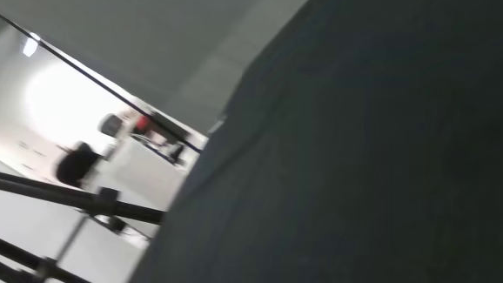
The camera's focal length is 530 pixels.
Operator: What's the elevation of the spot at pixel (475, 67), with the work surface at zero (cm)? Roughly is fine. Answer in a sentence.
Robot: Relative to the work surface, the height of the spot at pixel (475, 67) is 0 centimeters.
